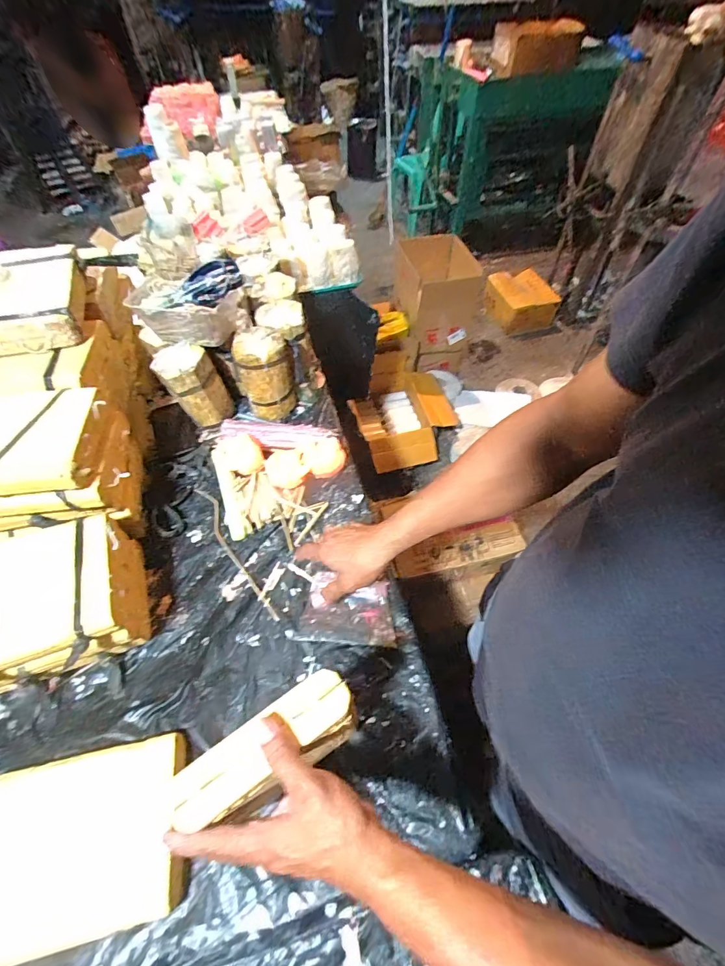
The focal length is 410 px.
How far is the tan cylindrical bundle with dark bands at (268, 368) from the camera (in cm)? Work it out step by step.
Edge pixels: (253, 326), (279, 421)
Physical size ≈ 18.7 cm
Size in pixels = √((279 − 253)² + (421 − 326)²) = 98 px
Depth = focal length × physical size ÷ size in pixels = 410 × 18.7 ÷ 98 = 78.2 cm
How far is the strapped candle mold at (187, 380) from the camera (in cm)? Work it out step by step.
Edge pixels: (160, 349), (219, 426)
Physical size ≈ 18.0 cm
Size in pixels = √((219 − 160)² + (426 − 349)²) = 97 px
Depth = focal length × physical size ÷ size in pixels = 410 × 18.0 ÷ 97 = 76.1 cm
